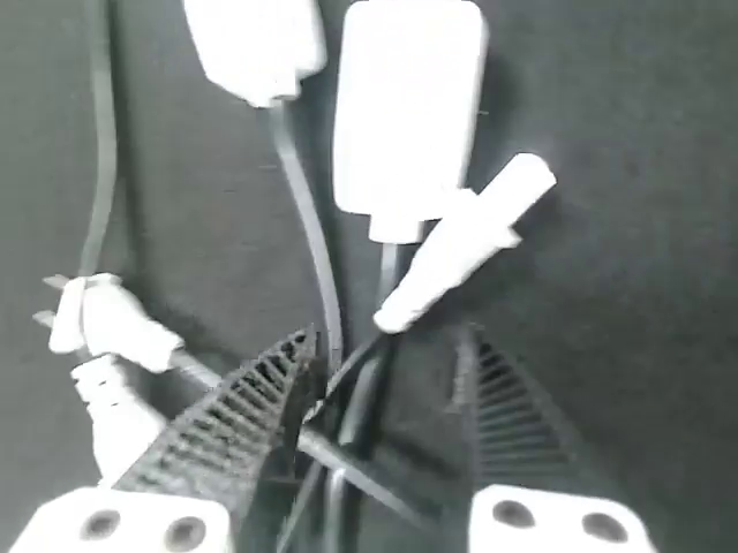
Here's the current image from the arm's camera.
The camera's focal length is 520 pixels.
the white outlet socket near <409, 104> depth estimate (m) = 0.122
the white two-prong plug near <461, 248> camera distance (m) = 0.125
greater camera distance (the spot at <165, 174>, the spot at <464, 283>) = spot at <165, 174>
